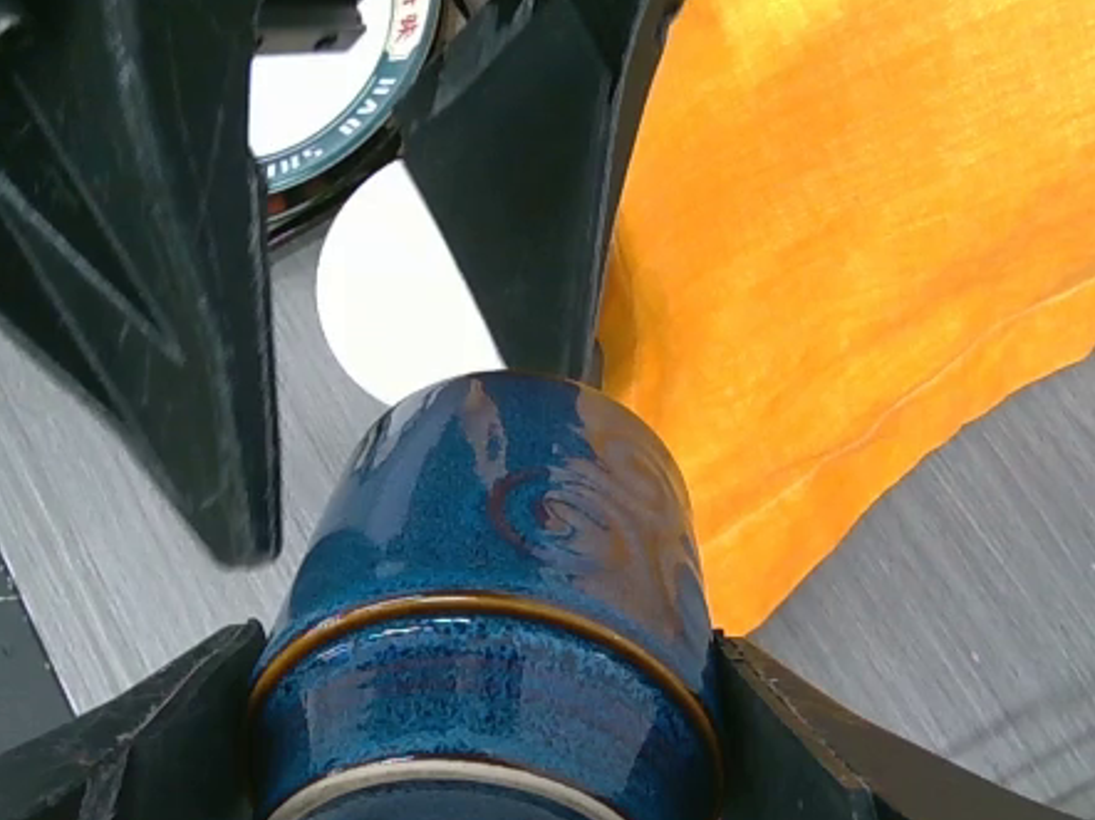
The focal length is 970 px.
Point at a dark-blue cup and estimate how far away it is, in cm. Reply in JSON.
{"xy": [486, 749], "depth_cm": 9.8}
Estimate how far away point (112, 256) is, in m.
0.13
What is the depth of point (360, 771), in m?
0.10
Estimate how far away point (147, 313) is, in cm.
13.5
